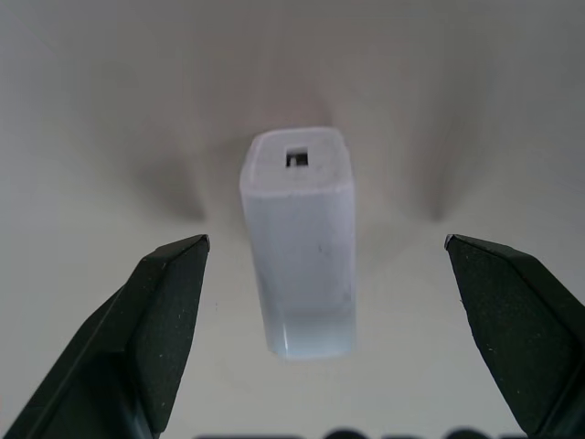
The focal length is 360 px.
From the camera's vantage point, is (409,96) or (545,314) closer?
(545,314)

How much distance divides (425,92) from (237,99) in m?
0.051

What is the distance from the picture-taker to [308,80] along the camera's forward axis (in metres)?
0.096

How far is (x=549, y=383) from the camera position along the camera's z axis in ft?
0.205

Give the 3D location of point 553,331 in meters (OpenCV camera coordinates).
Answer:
(0.045, 0.019, 0.061)

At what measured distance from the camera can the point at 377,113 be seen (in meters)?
0.101

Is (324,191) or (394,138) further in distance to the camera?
(394,138)

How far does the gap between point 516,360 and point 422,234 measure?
5.4 centimetres

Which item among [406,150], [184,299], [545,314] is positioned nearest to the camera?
[545,314]

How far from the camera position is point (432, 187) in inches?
4.40

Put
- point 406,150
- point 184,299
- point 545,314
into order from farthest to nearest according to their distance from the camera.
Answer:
point 406,150 → point 184,299 → point 545,314

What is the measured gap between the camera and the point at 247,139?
104 mm

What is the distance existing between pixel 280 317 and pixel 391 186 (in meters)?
0.052

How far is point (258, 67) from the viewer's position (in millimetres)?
94

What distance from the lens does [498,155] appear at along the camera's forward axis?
0.106 m

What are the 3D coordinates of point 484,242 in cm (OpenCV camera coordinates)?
(4.8, 0.6, 8.9)

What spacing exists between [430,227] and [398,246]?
12 mm

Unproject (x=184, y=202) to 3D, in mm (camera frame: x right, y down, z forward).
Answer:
(-34, -6, 115)

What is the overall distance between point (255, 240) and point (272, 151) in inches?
0.92

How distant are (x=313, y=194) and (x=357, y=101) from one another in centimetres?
3.6

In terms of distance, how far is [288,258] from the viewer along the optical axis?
87 mm

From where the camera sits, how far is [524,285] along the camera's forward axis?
0.069m

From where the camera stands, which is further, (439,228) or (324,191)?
(439,228)
